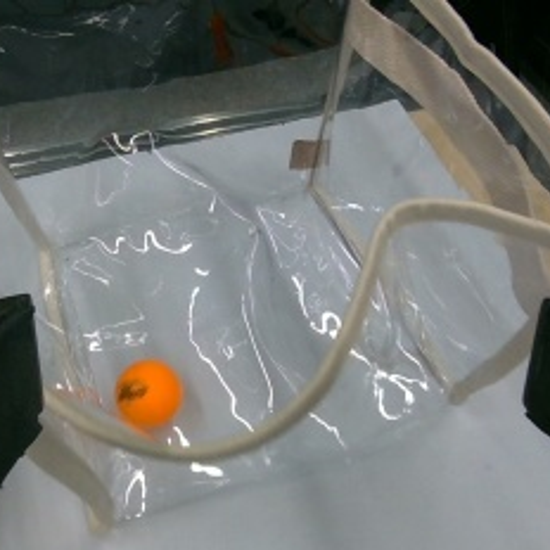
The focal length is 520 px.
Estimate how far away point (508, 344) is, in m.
0.234
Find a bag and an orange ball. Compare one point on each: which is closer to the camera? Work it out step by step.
Bag: at (299, 224), depth ≈ 41.3 cm
Orange ball: at (150, 387), depth ≈ 31.1 cm
Compare the depths: 31.1 < 41.3
Answer: orange ball
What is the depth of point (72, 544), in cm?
28.8
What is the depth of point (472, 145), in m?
0.242
